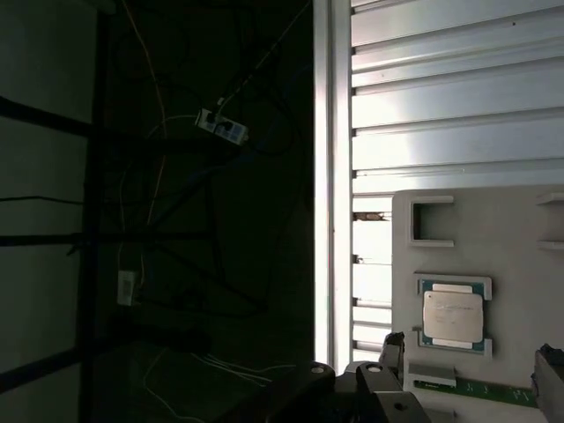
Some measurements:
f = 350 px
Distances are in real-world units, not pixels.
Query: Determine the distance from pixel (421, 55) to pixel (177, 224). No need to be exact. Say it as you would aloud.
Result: one hundred fourteen centimetres
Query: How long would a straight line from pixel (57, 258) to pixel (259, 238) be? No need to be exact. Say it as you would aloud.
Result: seventy-seven centimetres
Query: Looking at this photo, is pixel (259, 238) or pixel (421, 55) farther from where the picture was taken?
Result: pixel (259, 238)
